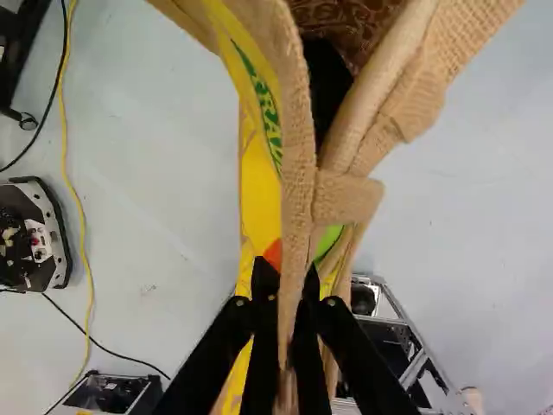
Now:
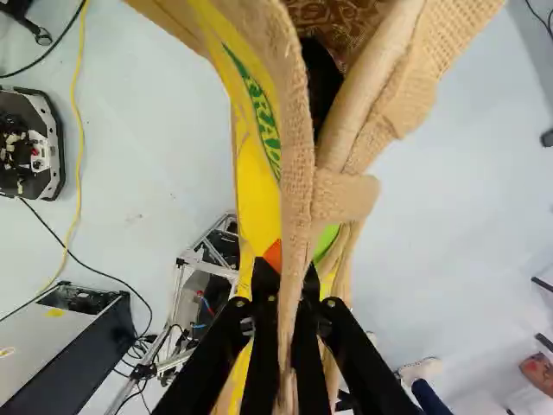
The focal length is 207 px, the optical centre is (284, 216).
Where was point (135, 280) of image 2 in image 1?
[162, 361]
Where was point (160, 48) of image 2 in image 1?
[140, 101]
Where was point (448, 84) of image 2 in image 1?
[499, 39]
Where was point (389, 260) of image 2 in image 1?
[477, 287]
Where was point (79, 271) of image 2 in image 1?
[105, 358]
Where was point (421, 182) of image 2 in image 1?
[498, 173]
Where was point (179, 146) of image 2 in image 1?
[180, 200]
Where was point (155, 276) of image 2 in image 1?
[182, 353]
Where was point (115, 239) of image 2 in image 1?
[133, 317]
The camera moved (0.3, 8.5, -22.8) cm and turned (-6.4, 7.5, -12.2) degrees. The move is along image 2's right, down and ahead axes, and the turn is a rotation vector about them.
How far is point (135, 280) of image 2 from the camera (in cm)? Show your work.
In image 1: (162, 361)
Lens distortion: small
With the camera's turn undone = (162, 361) rotated by (6.4, -7.5, 12.2) degrees = (104, 309)
Disparity in x = 104 - 135 = -31 px
Pixels from centre = 104 - 284 = -180 px
Depth = (focal length * move right - pixels from centre * move ahead) / disparity = (207 * 0.3 - (-180) * (-22.8)) / (-31) = (62.1 - 4104) / (-31) = -4041.9 / (-31) = 130.4 cm
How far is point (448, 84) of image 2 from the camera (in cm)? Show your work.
In image 1: (499, 39)
Lens distortion: too large to triangulate
Depth by eye ≈ 89.0 cm
